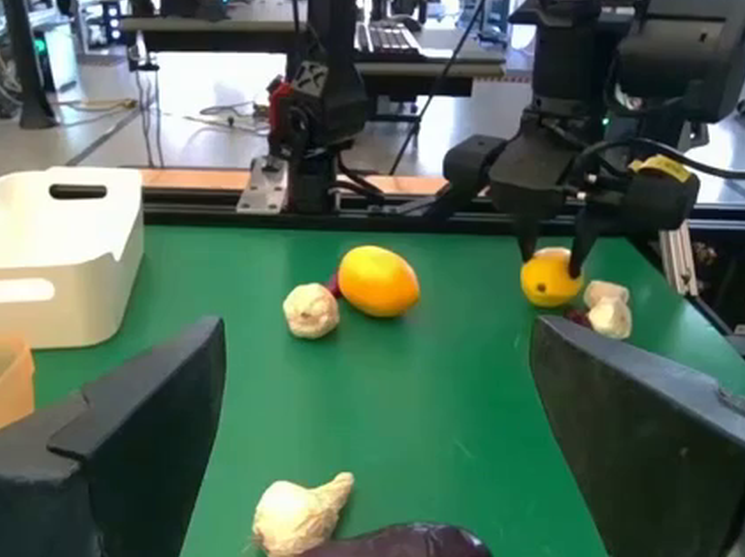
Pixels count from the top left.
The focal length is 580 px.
Question for the scene: gripper goes 70 cm ahead in its facing direction — is the fruit at (379, 287) still beyond it? (Y/N)
N
How far does the hand need to go straight ahead to be even with the garlic bulb at (308, 305)? A rough figure will do.
32 cm
can u tell if the garlic bulb at (308, 305) is left or right of gripper
left
